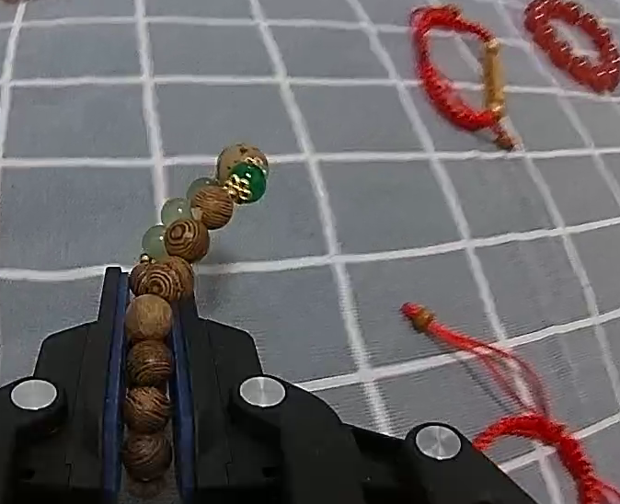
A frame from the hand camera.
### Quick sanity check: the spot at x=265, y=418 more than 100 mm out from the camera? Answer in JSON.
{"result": false}

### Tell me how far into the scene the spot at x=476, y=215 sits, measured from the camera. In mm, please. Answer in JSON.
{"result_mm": 196}

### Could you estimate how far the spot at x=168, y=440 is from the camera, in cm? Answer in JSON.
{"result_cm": 9.6}

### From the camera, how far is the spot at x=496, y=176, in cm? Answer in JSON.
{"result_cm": 21.1}

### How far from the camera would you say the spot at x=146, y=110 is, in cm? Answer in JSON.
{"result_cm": 17.8}

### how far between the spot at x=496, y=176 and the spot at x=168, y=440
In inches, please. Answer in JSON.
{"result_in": 6.4}

